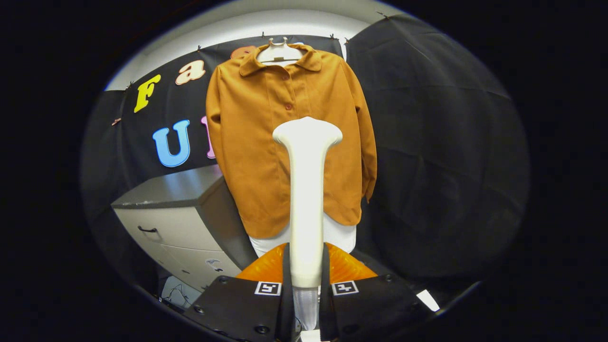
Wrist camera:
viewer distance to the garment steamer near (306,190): 130 mm
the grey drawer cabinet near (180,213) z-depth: 226 mm
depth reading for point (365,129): 396 mm
